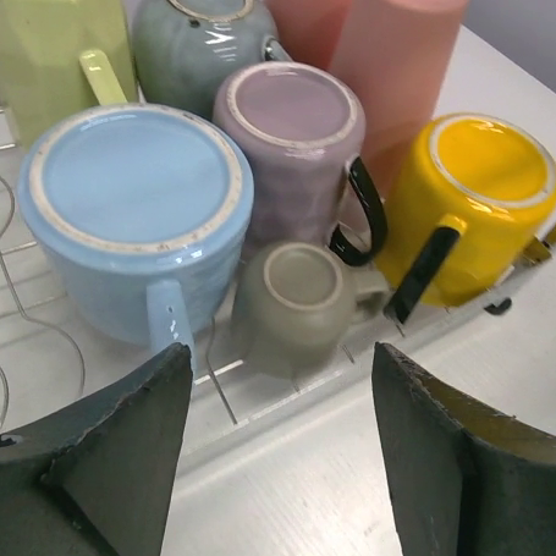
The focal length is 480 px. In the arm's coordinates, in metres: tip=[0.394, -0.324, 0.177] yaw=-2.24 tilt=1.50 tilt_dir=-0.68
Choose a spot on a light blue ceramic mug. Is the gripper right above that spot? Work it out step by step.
Light blue ceramic mug: pixel (135, 192)
Going straight down, the gripper lands at: (237, 481)
Error right in the image ≈ -0.064 m
Error up in the image ≈ 0.084 m
Image right, in the arm's axes = (cos(yaw), sin(yaw)) = (cos(-2.24), sin(-2.24)) = (-0.620, -0.784)
Image up, in the arm's axes = (-sin(yaw), cos(yaw)) = (0.784, -0.620)
Move = error right · image right + error up · image up = -0.064 · (-0.620, -0.784) + 0.084 · (0.784, -0.620) = (0.106, -0.002) m
New position = tip + move = (0.394, -0.324) + (0.106, -0.002) = (0.500, -0.326) m
Distance to move = √(0.106² + (-0.002)²) = 0.106 m
Lined up (within 0.02 m)? 0.106 ≥ 0.02, so no
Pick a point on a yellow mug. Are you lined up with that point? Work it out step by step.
Yellow mug: pixel (474, 192)
Going straight down, the gripper lands at: (237, 481)
Error right in the image ≈ 0.096 m
Error up in the image ≈ 0.109 m
Image right, in the arm's axes = (cos(yaw), sin(yaw)) = (cos(-2.24), sin(-2.24)) = (-0.620, -0.784)
Image up, in the arm's axes = (-sin(yaw), cos(yaw)) = (0.784, -0.620)
Move = error right · image right + error up · image up = 0.096 · (-0.620, -0.784) + 0.109 · (0.784, -0.620) = (0.026, -0.143) m
New position = tip + move = (0.394, -0.324) + (0.026, -0.143) = (0.420, -0.467) m
Distance to move = √(0.026² + (-0.143)²) = 0.145 m
Lined up (within 0.02 m)? 0.145 ≥ 0.02, so no
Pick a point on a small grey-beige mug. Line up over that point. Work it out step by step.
Small grey-beige mug: pixel (298, 299)
Going straight down, the gripper lands at: (237, 481)
Error right in the image ≈ 0.015 m
Error up in the image ≈ 0.059 m
Image right, in the arm's axes = (cos(yaw), sin(yaw)) = (cos(-2.24), sin(-2.24)) = (-0.620, -0.784)
Image up, in the arm's axes = (-sin(yaw), cos(yaw)) = (0.784, -0.620)
Move = error right · image right + error up · image up = 0.015 · (-0.620, -0.784) + 0.059 · (0.784, -0.620) = (0.037, -0.048) m
New position = tip + move = (0.394, -0.324) + (0.037, -0.048) = (0.431, -0.372) m
Distance to move = √(0.037² + (-0.048)²) = 0.061 m
Lined up before the move (within 0.02 m)? 0.061 ≥ 0.02, so no
